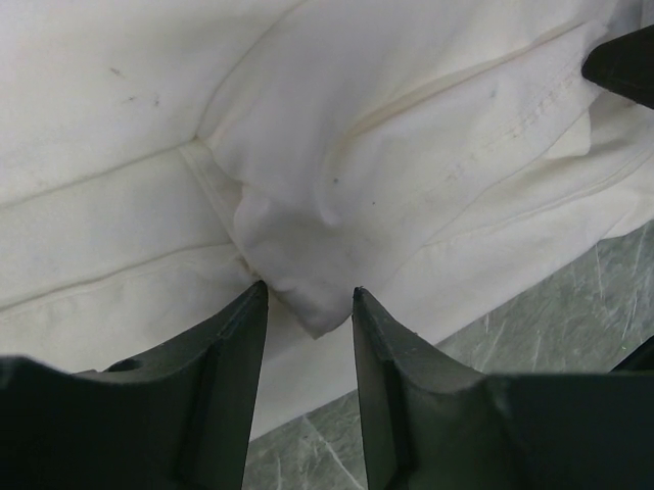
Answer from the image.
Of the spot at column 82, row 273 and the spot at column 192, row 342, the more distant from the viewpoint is the spot at column 82, row 273.
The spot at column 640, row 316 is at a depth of 0.31 meters.
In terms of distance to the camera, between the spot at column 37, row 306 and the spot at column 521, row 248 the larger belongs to the spot at column 521, row 248.
